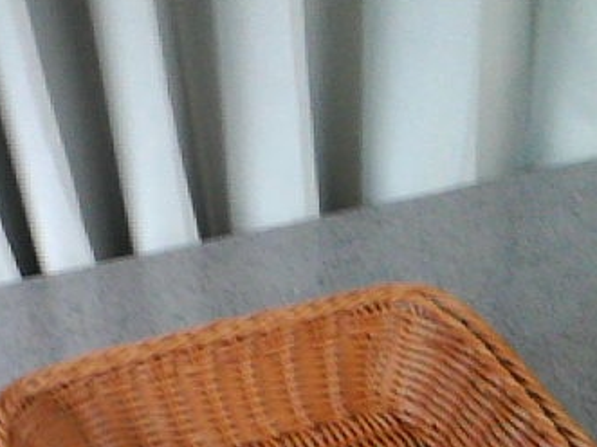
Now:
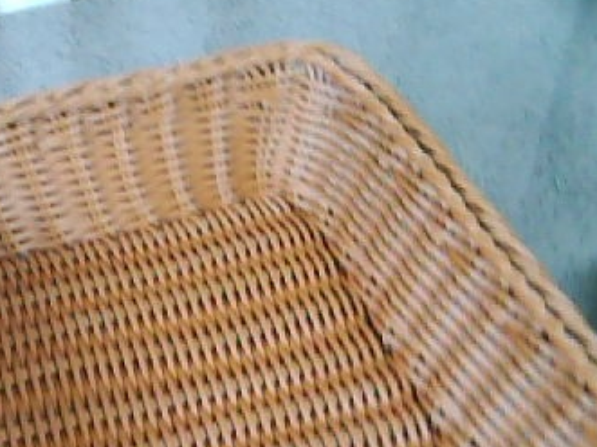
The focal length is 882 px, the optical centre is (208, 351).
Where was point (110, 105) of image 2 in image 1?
[238, 339]
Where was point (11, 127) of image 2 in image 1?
[155, 358]
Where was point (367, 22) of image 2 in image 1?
[462, 255]
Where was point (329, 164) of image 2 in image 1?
[431, 386]
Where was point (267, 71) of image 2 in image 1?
[374, 309]
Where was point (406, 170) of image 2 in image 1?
[501, 395]
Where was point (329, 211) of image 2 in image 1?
[433, 426]
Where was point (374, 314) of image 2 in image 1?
out of view
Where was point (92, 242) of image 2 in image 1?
out of view
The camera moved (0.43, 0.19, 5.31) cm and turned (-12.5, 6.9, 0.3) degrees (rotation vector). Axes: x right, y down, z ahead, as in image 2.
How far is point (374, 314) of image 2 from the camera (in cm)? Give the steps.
Match in image 1: out of view, so can't triangulate
Estimated depth ≈ 36.4 cm
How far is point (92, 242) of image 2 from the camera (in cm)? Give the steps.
Match in image 1: out of view, so can't triangulate
Estimated depth ≈ 40.4 cm
